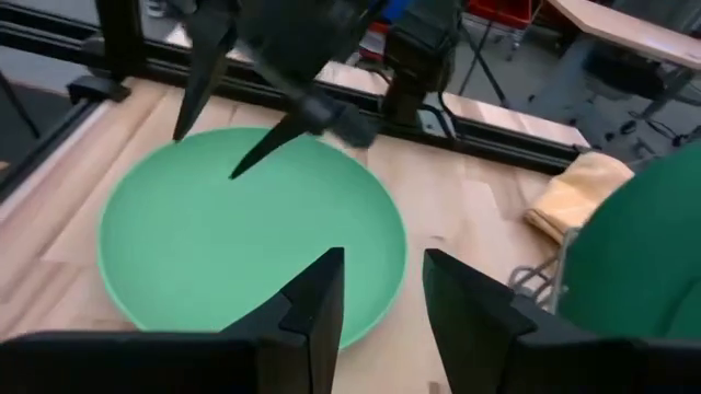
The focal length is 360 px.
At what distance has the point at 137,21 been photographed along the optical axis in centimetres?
40.9

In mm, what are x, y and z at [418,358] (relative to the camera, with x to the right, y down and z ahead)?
(55, 132, 292)

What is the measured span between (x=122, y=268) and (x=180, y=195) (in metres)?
0.09

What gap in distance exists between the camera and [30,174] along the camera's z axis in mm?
313

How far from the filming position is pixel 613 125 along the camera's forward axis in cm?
281.5

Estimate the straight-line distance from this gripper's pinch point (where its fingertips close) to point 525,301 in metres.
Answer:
0.05

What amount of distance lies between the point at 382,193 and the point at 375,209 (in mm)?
19

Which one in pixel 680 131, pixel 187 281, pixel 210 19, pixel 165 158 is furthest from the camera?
pixel 680 131

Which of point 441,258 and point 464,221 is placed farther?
point 464,221

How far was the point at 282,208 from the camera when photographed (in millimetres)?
362

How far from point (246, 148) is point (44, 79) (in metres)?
0.28

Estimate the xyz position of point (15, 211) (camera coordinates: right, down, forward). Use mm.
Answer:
(-275, 11, 286)

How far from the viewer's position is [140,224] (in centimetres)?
28.6

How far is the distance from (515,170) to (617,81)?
234.4 cm

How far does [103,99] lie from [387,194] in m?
0.34

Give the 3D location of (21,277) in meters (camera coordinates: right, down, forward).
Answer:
(-0.240, 0.057, 0.254)

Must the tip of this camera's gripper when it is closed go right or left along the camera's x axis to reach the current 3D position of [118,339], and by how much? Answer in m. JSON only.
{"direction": "left", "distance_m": 0.033}

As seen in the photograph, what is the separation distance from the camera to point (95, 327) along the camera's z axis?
24.5 centimetres

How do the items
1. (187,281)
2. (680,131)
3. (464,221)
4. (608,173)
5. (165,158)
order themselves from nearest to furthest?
(187,281) < (165,158) < (464,221) < (608,173) < (680,131)

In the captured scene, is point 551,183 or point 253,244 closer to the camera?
point 253,244

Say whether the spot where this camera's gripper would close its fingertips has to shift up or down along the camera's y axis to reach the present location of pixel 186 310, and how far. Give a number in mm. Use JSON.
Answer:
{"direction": "down", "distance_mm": 67}

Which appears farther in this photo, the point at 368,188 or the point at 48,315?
the point at 368,188

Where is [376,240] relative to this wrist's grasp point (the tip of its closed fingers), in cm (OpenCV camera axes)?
(1.2, 2.2, 23.7)

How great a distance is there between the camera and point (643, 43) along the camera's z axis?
1.66 meters

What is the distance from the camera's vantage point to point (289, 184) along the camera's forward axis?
1.250 ft

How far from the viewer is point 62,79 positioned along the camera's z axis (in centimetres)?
41.8

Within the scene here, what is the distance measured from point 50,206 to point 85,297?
0.323ft
